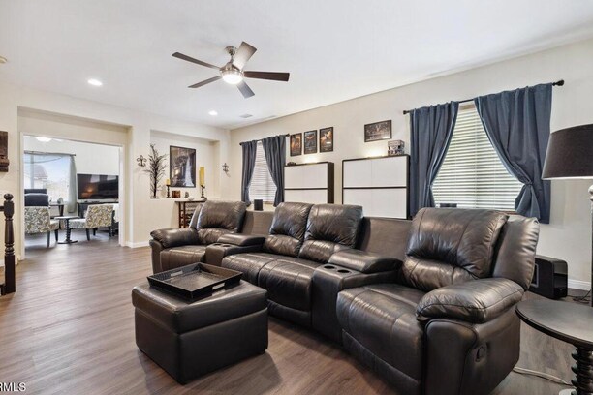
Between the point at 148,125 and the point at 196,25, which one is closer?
the point at 196,25

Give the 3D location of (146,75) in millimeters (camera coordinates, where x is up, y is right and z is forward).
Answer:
(1797, -2200, 4169)

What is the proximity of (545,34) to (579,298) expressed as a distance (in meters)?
2.85

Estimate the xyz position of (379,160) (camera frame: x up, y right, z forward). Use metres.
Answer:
(0.61, 1.36, 4.72)

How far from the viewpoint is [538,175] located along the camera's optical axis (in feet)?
11.1

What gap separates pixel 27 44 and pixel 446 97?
539 cm

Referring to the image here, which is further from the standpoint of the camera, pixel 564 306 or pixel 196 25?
pixel 196 25

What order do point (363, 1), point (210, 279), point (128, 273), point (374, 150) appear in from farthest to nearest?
point (374, 150) → point (128, 273) → point (363, 1) → point (210, 279)

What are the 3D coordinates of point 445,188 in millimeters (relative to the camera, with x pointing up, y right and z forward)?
(135, 2188, 4228)

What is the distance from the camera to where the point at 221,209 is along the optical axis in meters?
3.92

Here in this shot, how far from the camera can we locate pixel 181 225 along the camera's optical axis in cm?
667

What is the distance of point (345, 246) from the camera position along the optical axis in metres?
2.65

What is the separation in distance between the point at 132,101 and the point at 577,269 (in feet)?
23.3

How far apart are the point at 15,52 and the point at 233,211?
328cm

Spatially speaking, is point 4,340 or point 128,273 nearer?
point 4,340

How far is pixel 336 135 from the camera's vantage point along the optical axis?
216 inches

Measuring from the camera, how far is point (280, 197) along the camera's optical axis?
6364 mm

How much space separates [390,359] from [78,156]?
1080 centimetres

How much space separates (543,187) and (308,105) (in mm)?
3895

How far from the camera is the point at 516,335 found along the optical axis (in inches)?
65.2

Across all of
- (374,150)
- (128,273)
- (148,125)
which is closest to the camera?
(128,273)

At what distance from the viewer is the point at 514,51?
3527mm

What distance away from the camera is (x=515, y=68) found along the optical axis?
3651 mm
